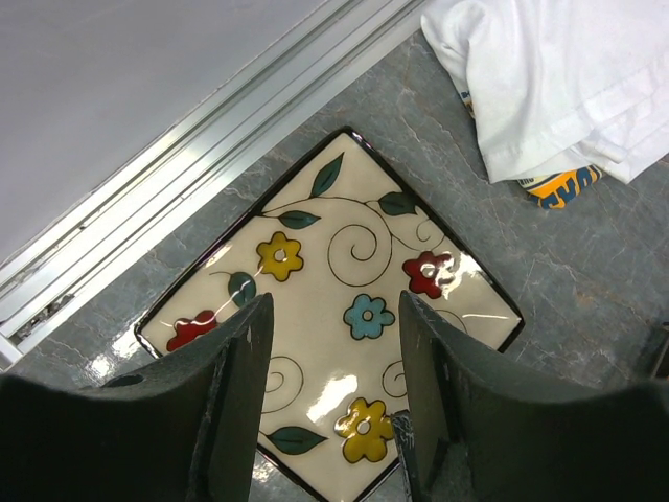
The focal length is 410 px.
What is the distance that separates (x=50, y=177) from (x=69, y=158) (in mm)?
18

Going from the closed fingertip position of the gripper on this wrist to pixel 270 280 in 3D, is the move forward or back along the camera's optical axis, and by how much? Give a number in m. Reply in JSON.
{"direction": "forward", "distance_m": 0.145}

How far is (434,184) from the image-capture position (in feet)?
1.056

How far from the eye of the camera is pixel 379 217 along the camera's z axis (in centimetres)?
30.4

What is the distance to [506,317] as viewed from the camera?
1.041ft

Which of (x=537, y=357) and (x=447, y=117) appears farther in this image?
(x=537, y=357)

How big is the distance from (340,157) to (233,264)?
10.7 cm

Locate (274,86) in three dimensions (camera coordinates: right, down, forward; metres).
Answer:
(-0.049, -0.122, 0.301)

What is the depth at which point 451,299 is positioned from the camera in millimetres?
315

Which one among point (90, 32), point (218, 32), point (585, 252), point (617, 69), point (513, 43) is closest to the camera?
point (90, 32)

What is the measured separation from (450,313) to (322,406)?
12.0 cm

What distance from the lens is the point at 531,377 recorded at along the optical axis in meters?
0.076

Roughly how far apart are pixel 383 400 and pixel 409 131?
207mm

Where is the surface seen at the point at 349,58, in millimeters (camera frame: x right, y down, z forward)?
(7, -148, 311)

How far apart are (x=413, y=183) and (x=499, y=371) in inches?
9.97

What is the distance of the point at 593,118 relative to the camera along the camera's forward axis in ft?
0.991

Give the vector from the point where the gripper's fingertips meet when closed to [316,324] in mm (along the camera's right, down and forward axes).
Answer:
(-16, 35, 154)

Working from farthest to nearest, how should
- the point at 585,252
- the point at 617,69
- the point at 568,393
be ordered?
the point at 585,252 → the point at 617,69 → the point at 568,393

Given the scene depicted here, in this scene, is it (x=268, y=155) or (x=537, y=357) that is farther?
(x=537, y=357)

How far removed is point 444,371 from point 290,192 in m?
0.221

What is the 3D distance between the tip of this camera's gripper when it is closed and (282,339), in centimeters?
16.1

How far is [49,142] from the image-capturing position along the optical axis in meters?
0.232

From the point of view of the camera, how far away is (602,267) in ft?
1.145

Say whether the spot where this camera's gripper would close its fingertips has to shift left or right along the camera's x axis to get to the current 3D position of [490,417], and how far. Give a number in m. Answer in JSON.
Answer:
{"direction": "right", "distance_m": 0.024}

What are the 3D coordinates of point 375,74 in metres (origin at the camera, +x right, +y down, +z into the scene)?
(0.027, -0.135, 0.311)

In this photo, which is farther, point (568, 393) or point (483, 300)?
point (483, 300)

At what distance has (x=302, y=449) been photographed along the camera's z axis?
0.300 metres
